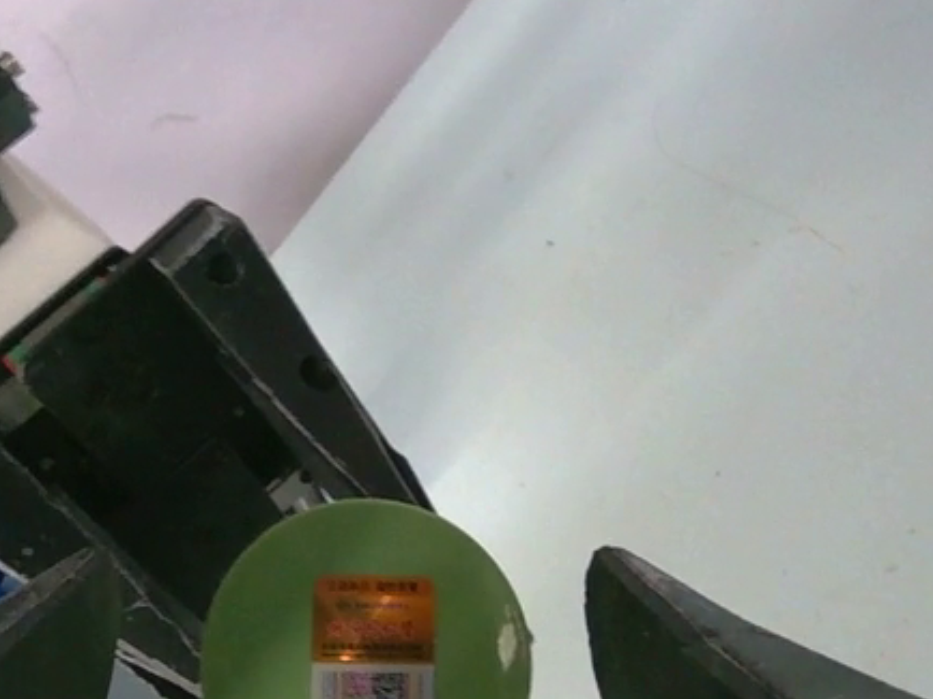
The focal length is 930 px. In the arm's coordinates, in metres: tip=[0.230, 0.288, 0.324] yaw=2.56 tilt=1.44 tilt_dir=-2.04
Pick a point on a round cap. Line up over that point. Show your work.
Round cap: pixel (366, 659)
Going straight down, the gripper lands at: (352, 563)
Error right in the image ≈ 0.006 m
Error up in the image ≈ -0.018 m
Image right, in the arm's axes = (cos(yaw), sin(yaw)) = (cos(2.56), sin(2.56)) = (-0.836, 0.549)
Image up, in the arm's axes = (-sin(yaw), cos(yaw)) = (-0.549, -0.836)
Move = error right × image right + error up × image up = 0.006 × (-0.836, 0.549) + (-0.018) × (-0.549, -0.836) = (0.005, 0.018) m
New position = tip + move = (0.230, 0.288) + (0.005, 0.018) = (0.235, 0.306) m
Distance to move = √(0.005² + 0.018²) = 0.019 m
Lined up already (within 0.02 m)? 0.019 < 0.02, so yes
